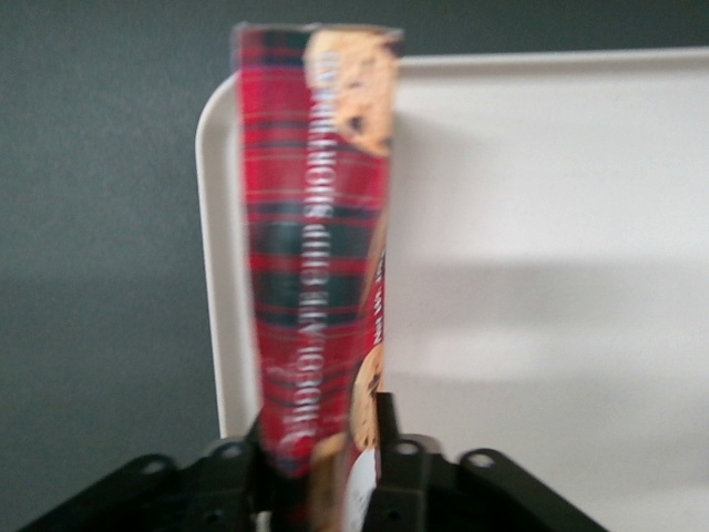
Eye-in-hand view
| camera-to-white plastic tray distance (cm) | 19.8 |
